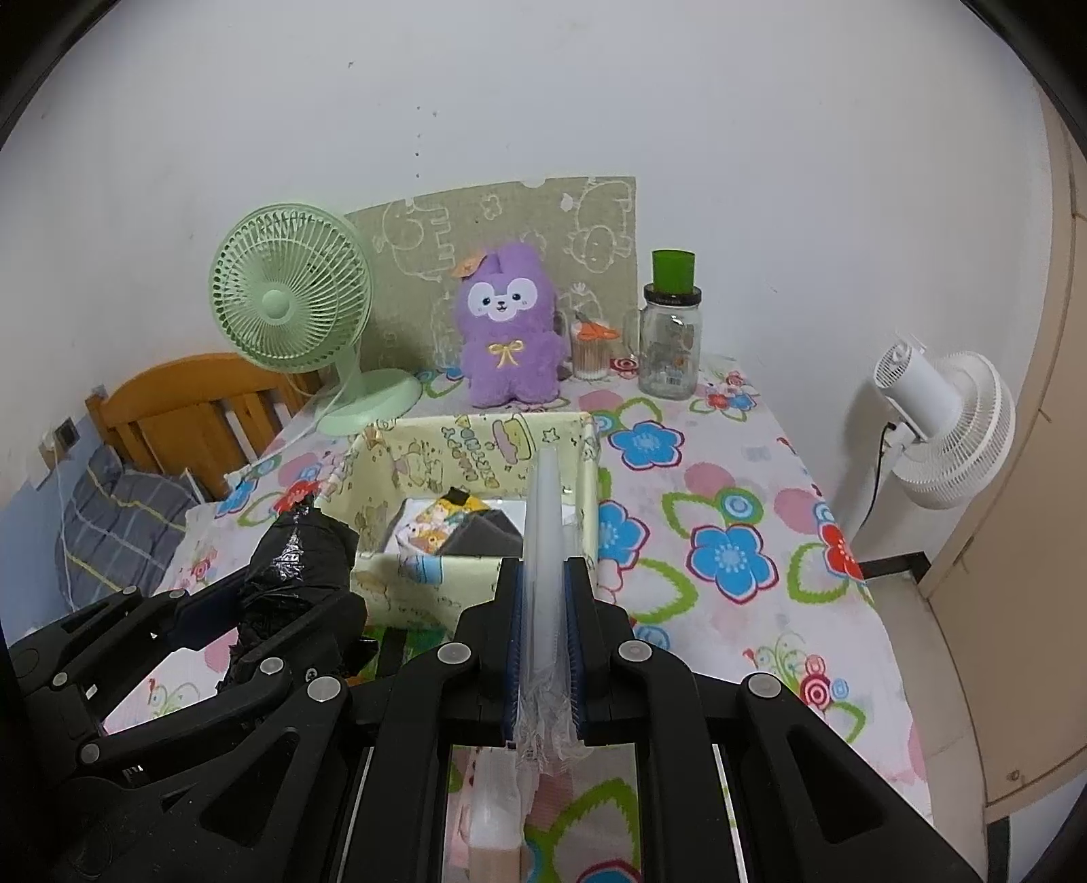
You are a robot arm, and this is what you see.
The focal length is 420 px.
Please work out how wide the purple plush at [503, 311] is. (in millimetres) No need to be exact. Number only. 122
Identify whichever of the purple plush at [503, 311] and the box at [398, 461] lies farther from the camera. purple plush
